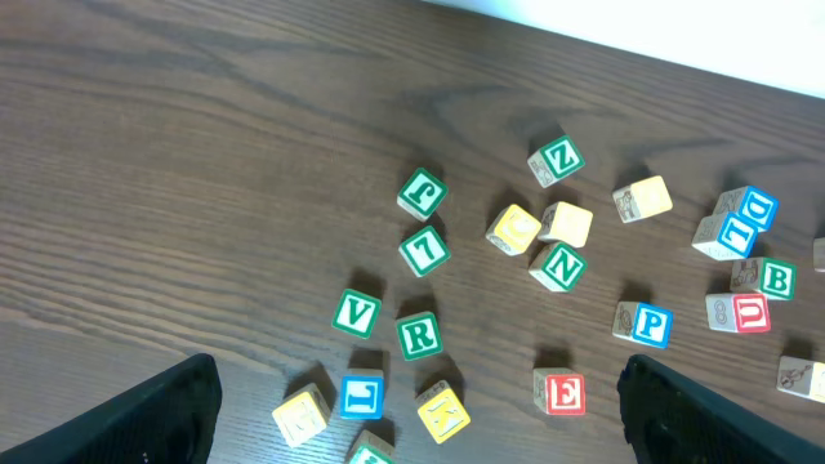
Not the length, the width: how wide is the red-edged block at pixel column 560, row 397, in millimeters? 38 mm.
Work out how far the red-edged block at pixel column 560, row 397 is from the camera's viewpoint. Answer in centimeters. 32.0 cm.
